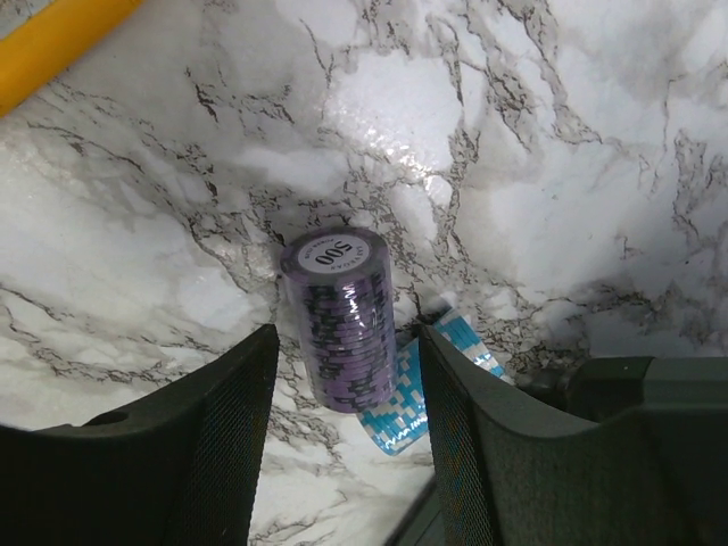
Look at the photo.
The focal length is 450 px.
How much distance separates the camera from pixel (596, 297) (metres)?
Looks like 0.275 m.
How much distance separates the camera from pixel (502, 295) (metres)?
Looks like 0.241 m.
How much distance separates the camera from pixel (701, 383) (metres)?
Looks like 0.186 m.
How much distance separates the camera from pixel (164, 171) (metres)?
Looks like 0.146 m.
